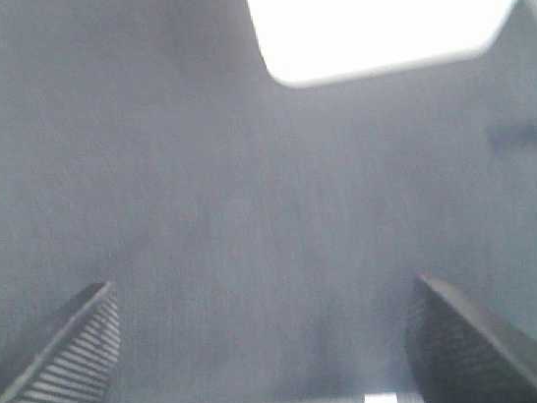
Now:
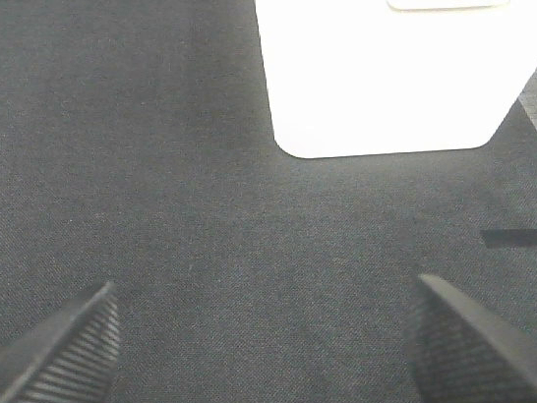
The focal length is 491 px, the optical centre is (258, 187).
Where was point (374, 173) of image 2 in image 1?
[374, 91]
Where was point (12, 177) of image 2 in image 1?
out of view
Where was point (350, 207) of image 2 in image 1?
[352, 130]
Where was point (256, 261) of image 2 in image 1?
[260, 196]
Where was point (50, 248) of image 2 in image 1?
[50, 202]
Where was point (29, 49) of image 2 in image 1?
out of view
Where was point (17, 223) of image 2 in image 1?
[11, 180]
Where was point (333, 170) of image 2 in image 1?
[331, 92]
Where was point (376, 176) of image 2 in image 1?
[376, 94]
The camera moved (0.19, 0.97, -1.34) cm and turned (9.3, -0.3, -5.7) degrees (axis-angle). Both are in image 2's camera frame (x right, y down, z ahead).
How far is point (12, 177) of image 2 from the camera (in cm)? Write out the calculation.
Same point in image 1: out of view, so can't triangulate
Depth by eye ≈ 45.3 cm
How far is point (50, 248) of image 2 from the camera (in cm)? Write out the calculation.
Same point in image 1: (50, 202)
Lens distortion: small
Without the rotation = (50, 202) rotated by (-9.3, 0.3, 5.7) degrees = (45, 262)
Parallax in y = 262 - 248 = 14 px
Pixels from centre = 262 - 187 = 75 px
Depth = (focal length · move down - pixels from centre · move ahead) / parallax = (491 · 0.97 - 75 · (-1.34)) / 14 = (476.27 - (-100.5)) / 14 = 576.77 / 14 = 41.2 cm
